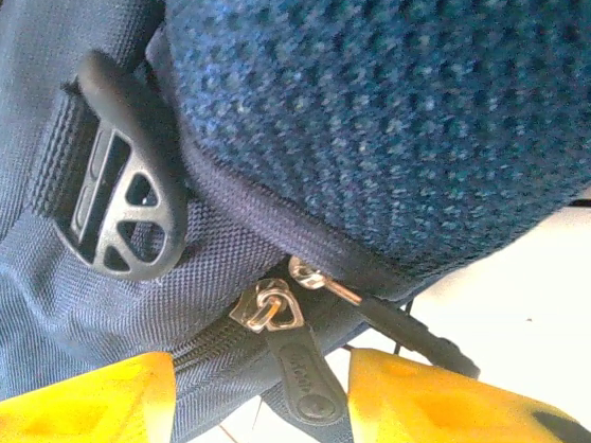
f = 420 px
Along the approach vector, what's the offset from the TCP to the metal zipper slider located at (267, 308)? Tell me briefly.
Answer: Roughly 0.8 cm ahead of the tips.
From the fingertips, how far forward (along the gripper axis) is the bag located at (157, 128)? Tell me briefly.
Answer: Approx. 0.5 cm.
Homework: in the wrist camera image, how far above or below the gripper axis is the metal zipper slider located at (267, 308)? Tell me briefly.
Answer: Just 1.1 cm up.
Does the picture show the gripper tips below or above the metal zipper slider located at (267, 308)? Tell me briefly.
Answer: The gripper tips appear below the metal zipper slider located at (267, 308) in the picture.
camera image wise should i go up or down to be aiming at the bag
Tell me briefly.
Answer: Direction: up.
